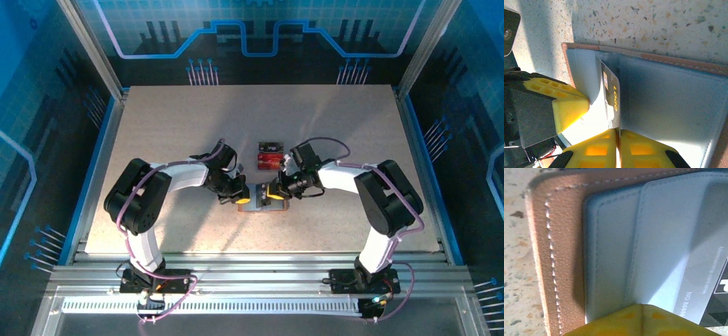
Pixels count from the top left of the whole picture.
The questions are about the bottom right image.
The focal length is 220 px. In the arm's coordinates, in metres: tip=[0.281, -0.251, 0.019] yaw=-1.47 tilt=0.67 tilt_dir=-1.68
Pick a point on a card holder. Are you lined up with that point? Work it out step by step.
Card holder: pixel (564, 243)
Where the gripper would land if it went straight down: (630, 302)
Error right in the picture ≈ -0.023 m
Error up in the picture ≈ 0.045 m
Picture right, in the arm's axes = (cos(yaw), sin(yaw)) = (cos(-1.47), sin(-1.47)) = (0.101, -0.995)
Picture up, in the arm's axes = (-sin(yaw), cos(yaw)) = (0.995, 0.101)
Move = error right × picture right + error up × picture up = -0.023 × (0.101, -0.995) + 0.045 × (0.995, 0.101) = (0.042, 0.027) m
Target = tip + move = (0.281, -0.251) + (0.042, 0.027) = (0.323, -0.224) m
Length of the move = √(0.042² + 0.027²) = 0.050 m
Lined up (within 0.02 m)? 0.050 ≥ 0.02, so no
